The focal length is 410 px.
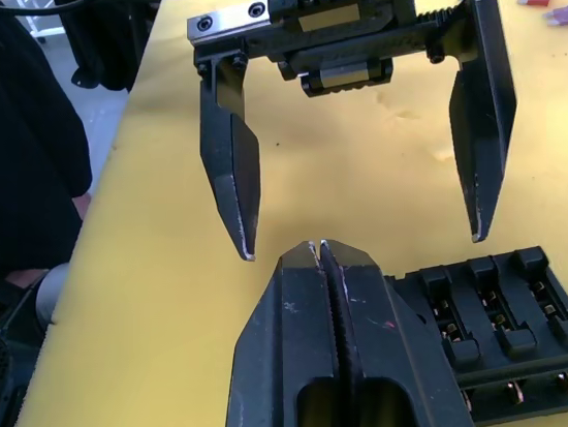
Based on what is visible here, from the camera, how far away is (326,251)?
91 millimetres

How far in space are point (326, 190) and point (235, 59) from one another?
0.075 metres

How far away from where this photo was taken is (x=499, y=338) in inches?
4.61

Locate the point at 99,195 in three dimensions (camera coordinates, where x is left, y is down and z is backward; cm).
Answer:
(10.2, -1.0, -22.5)

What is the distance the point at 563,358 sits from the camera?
0.369 ft

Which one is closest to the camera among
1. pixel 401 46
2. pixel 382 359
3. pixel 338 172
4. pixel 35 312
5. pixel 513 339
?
pixel 382 359

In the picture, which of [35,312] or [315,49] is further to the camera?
[35,312]

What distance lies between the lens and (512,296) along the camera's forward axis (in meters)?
0.126

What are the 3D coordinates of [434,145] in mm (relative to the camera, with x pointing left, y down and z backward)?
(-74, -34, -203)

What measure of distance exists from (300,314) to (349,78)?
0.393 ft

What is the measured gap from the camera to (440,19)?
14.1cm

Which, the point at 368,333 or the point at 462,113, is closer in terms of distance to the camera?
the point at 368,333

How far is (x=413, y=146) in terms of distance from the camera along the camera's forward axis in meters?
0.205

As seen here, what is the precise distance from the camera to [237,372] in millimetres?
61

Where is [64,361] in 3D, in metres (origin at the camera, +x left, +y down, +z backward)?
(0.088, 0.059, -0.163)

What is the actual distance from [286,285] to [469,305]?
0.261 ft

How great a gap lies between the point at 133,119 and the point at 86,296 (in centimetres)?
13.1

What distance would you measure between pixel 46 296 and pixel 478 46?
359 mm

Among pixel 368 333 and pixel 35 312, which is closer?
pixel 368 333

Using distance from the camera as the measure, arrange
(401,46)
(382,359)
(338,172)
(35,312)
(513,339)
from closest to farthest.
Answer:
(382,359) → (513,339) → (401,46) → (338,172) → (35,312)

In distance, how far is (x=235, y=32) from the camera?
0.467ft

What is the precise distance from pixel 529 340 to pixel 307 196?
10.8 centimetres

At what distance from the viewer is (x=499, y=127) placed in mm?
123
